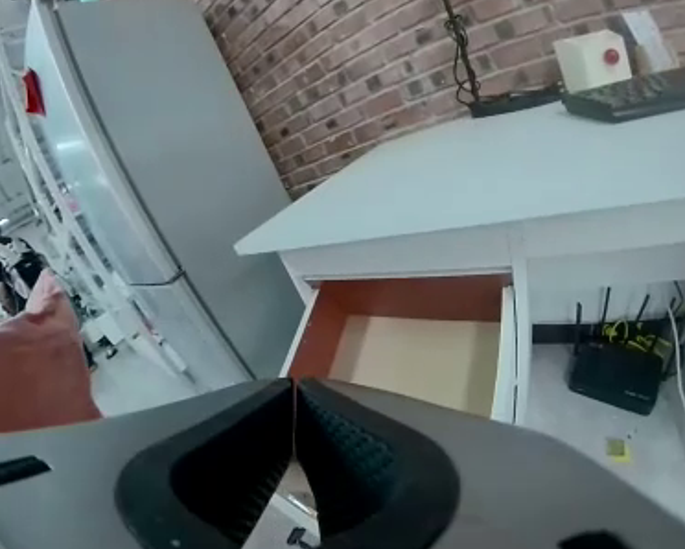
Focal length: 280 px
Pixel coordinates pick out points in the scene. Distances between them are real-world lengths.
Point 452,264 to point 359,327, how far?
23.3 cm

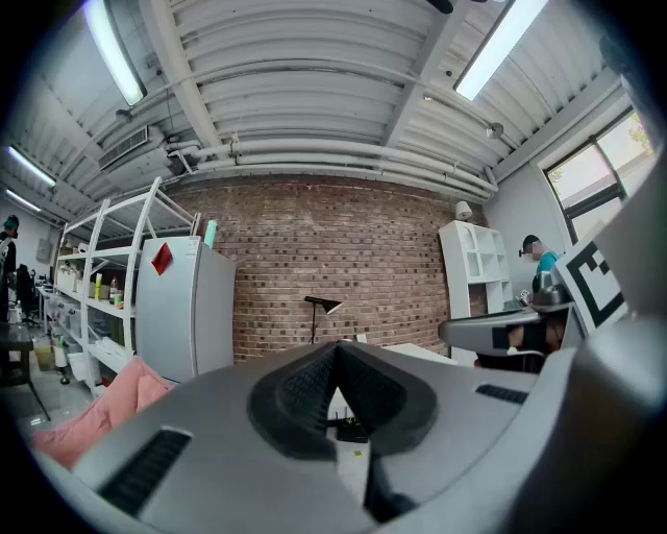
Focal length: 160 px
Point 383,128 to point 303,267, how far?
164.9 cm

